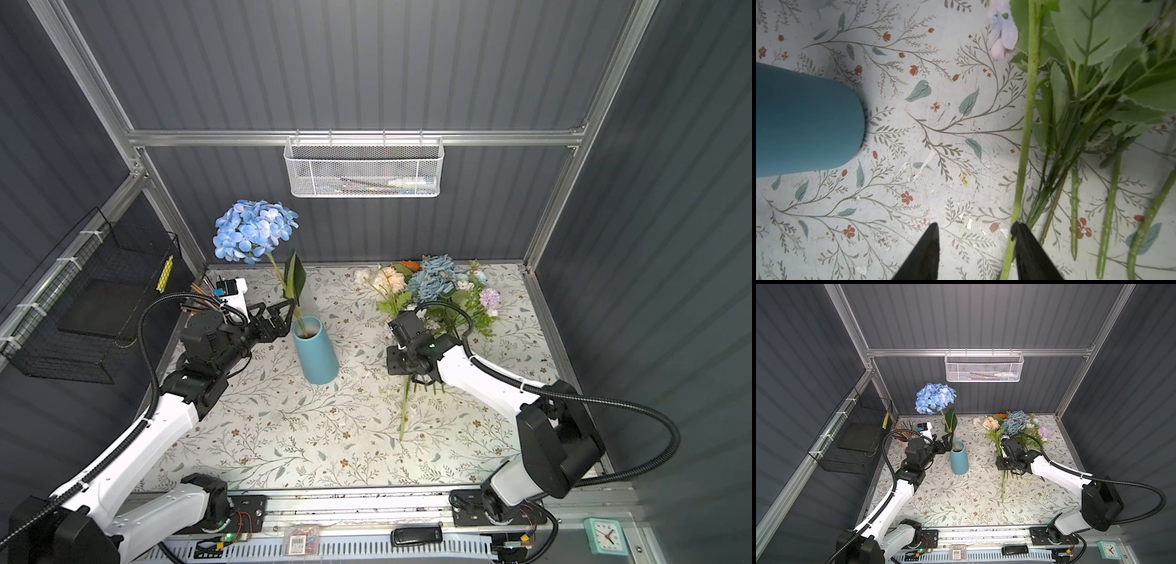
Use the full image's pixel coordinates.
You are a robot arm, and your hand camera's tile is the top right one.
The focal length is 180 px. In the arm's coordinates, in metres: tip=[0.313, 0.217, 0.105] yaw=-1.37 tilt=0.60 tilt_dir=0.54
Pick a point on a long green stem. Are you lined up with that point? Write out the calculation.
Long green stem: pixel (1025, 129)
Where the gripper would land if lowered vertically: (995, 191)
Gap right in the image ~ 0.028 m
Gap up in the image ~ 0.054 m
Image right, in the arm's axes = (cos(yaw), sin(yaw)) = (cos(-1.37), sin(-1.37)) = (0.199, -0.980)
Image up, in the arm's axes = (-sin(yaw), cos(yaw)) = (0.980, 0.199)
Move = gap right * image right + gap up * image up = 0.028 * (0.199, -0.980) + 0.054 * (0.980, 0.199) = (0.058, -0.017) m
Goal = tip + move = (0.313, 0.217) + (0.058, -0.017) = (0.371, 0.200) m
Length of the move = sqrt(0.058**2 + (-0.017)**2) = 0.060 m
Lined up (within 0.02 m)? 0.060 >= 0.02, so no
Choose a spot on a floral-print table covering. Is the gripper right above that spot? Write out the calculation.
Floral-print table covering: pixel (925, 140)
Where the gripper would land if lowered vertically: (995, 191)
Gap right in the image ~ -0.078 m
Gap up in the image ~ 0.049 m
Image right, in the arm's axes = (cos(yaw), sin(yaw)) = (cos(-1.37), sin(-1.37)) = (0.199, -0.980)
Image up, in the arm's axes = (-sin(yaw), cos(yaw)) = (0.980, 0.199)
Move = gap right * image right + gap up * image up = -0.078 * (0.199, -0.980) + 0.049 * (0.980, 0.199) = (0.032, 0.086) m
Goal = tip + move = (0.313, 0.217) + (0.032, 0.086) = (0.345, 0.303) m
Length of the move = sqrt(0.032**2 + 0.086**2) = 0.092 m
Lined up (within 0.02 m)? 0.092 >= 0.02, so no
